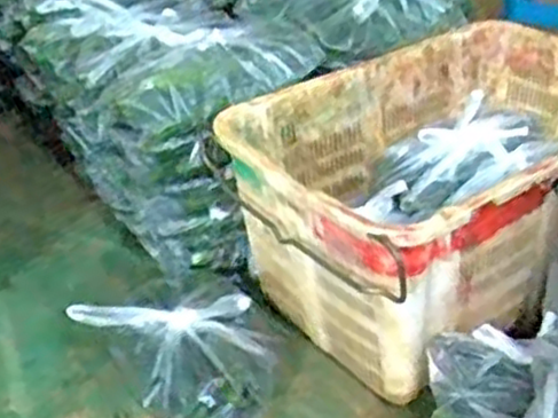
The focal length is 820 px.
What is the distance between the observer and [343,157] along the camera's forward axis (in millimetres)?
1489

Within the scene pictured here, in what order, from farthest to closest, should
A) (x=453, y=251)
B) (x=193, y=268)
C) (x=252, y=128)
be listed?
1. (x=193, y=268)
2. (x=252, y=128)
3. (x=453, y=251)

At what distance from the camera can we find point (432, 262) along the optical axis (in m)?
1.097

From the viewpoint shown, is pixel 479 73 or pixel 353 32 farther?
pixel 479 73

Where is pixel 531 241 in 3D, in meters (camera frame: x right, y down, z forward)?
(0.390, 0.049, 1.233)

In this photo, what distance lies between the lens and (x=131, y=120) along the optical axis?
54.10 inches

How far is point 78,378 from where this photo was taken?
143.9cm

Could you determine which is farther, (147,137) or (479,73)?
(479,73)

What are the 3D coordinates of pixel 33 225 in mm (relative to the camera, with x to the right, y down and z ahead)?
(-486, 34, 1706)

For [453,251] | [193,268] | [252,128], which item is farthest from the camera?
[193,268]

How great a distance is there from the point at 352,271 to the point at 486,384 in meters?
0.250

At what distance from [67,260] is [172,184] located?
41.7cm

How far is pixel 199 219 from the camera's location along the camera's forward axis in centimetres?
146.0

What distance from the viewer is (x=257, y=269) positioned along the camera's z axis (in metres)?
1.448

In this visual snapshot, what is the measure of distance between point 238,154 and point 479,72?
25.55 inches

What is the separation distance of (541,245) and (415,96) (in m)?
0.447

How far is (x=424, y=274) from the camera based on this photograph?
1.103 m

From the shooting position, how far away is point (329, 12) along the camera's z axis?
149.7cm

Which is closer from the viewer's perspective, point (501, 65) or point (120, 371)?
point (120, 371)

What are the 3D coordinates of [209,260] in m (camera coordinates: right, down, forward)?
(-0.123, 0.093, 1.488)

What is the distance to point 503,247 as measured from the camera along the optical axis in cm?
122.5

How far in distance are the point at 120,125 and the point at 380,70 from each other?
1.534 feet

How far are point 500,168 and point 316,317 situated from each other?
45.1 centimetres
